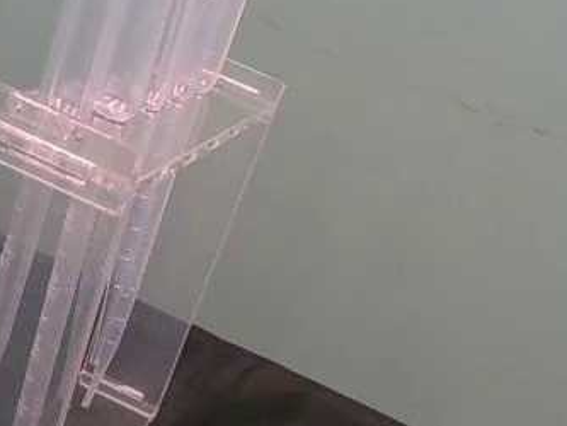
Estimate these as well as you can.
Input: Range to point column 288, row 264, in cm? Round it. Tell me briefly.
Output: Seen from the camera, point column 288, row 264 lies at a depth of 80 cm.
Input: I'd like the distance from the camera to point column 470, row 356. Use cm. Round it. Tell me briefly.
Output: From the lens, point column 470, row 356 is about 78 cm away.
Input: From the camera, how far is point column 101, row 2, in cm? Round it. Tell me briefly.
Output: The depth of point column 101, row 2 is 15 cm.
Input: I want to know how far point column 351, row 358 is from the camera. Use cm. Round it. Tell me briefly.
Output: Point column 351, row 358 sits 82 cm from the camera.
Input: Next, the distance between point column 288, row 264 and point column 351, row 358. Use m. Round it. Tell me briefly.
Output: A string stretched from point column 288, row 264 to point column 351, row 358 would measure 0.14 m.
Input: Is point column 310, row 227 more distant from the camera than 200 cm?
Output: Nope.
